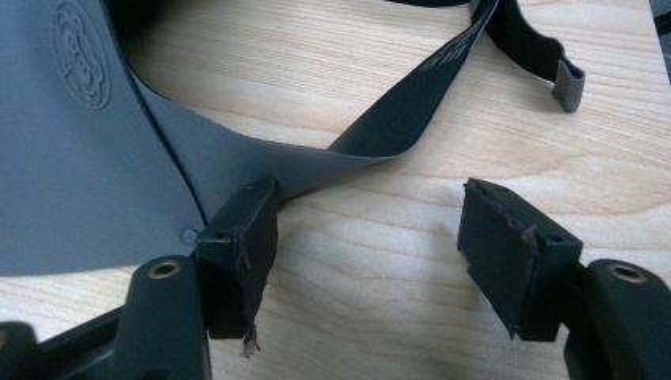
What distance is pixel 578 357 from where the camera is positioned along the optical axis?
2.51 inches

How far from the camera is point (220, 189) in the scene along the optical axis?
0.099 meters

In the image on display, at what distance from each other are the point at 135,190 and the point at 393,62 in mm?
115

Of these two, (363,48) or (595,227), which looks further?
(363,48)

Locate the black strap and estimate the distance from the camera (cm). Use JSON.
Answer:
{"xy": [428, 87], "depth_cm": 13.4}

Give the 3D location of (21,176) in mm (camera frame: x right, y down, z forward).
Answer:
(-110, -5, 120)

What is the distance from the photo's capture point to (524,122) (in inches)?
5.39

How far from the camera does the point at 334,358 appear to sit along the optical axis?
4.20 inches

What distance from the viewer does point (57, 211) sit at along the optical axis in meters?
0.123

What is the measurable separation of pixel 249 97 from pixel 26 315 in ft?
0.363

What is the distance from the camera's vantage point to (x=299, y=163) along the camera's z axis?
105 mm

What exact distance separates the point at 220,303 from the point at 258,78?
4.04 inches

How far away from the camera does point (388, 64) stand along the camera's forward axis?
149 millimetres

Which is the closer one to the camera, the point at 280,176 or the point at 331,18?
the point at 280,176

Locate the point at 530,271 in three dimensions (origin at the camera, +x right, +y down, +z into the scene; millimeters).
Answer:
(40, 16, 69)

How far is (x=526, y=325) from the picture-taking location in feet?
0.234

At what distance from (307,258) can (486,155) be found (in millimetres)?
78

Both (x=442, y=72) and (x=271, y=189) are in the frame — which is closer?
(x=271, y=189)
